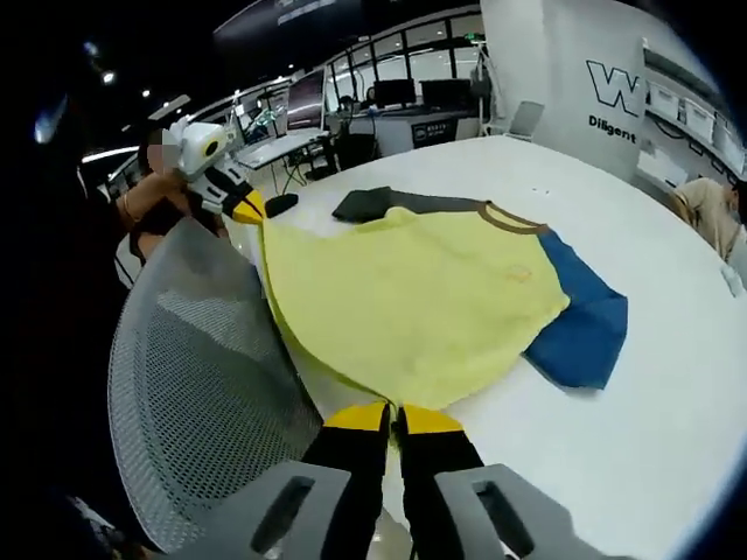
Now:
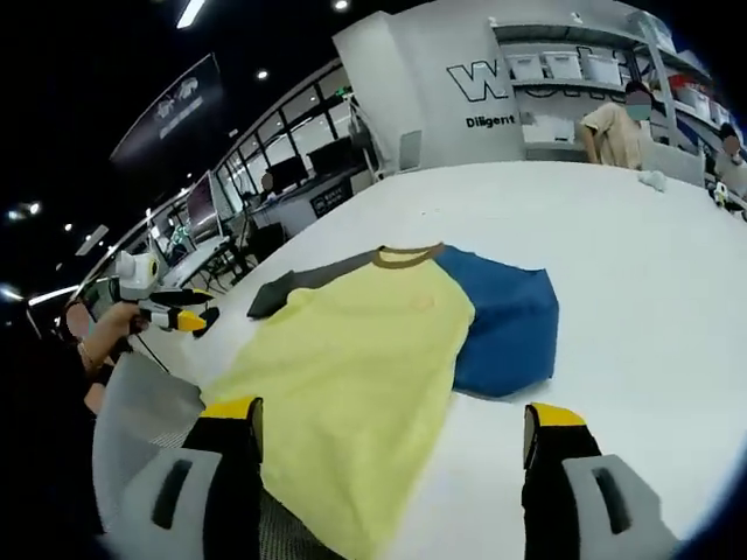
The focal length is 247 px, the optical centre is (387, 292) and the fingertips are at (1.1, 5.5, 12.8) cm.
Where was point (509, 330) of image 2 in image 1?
[586, 334]
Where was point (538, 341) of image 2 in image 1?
[603, 355]
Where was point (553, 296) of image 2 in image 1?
[625, 324]
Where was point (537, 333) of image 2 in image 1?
[604, 347]
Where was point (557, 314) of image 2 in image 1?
[623, 341]
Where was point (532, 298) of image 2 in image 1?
[611, 316]
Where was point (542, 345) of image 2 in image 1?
[605, 360]
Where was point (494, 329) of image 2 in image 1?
[574, 325]
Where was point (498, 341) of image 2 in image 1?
[575, 337]
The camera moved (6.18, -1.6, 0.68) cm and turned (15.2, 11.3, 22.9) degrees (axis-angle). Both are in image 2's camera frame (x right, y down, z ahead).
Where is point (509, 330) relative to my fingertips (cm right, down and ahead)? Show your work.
Match in image 1: (586, 334)
Lens distortion: too large to triangulate
Depth by eye ≈ 22.9 cm
Right of the camera ≈ 12.5 cm
Down from the camera ≈ 4.0 cm
From the fingertips = (right, down, depth) - fingertips = (12.5, 4.0, 22.9) - (1.1, 5.5, 12.8) = (11.4, -1.5, 10.1) cm
Between the fingers? no
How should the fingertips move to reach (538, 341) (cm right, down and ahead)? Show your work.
Match in image 1: (603, 355)
Lens distortion: too large to triangulate
Depth by eye ≈ 20.3 cm
Right of the camera ≈ 14.6 cm
Down from the camera ≈ 4.8 cm
From the fingertips = (right, down, depth) - fingertips = (14.6, 4.8, 20.3) - (1.1, 5.5, 12.8) = (13.5, -0.7, 7.5) cm
Between the fingers? no
